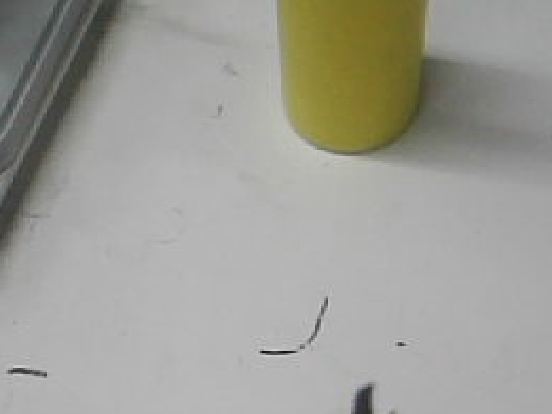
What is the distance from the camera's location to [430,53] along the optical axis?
50.3cm

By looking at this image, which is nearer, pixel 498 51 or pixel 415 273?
pixel 415 273

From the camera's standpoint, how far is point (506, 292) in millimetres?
429

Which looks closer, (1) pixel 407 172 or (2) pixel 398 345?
(2) pixel 398 345

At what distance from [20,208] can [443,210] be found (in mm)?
184

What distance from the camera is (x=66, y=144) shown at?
0.476 m

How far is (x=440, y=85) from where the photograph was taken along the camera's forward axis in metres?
0.492

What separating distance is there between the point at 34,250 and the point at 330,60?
148mm

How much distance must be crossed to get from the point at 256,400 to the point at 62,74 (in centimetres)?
17.6

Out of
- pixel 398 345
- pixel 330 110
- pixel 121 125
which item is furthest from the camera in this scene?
pixel 121 125

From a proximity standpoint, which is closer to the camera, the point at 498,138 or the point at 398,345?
the point at 398,345

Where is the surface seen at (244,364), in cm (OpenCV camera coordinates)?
(-1.3, 6.3, 41.5)

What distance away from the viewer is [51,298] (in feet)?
1.421

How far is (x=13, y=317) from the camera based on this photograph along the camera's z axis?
0.429 meters

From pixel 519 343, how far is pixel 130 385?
156mm

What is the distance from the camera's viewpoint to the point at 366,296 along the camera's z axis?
431 mm

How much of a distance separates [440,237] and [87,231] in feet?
0.497

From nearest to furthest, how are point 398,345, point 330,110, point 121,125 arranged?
point 398,345
point 330,110
point 121,125

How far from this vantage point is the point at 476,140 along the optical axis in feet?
1.552

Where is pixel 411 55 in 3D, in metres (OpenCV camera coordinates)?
(0.057, -0.063, 0.435)

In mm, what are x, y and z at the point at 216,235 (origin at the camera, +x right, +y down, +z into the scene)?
(-25, 12, 448)

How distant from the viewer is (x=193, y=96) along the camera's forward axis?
0.491 meters

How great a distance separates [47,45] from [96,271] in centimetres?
10.2
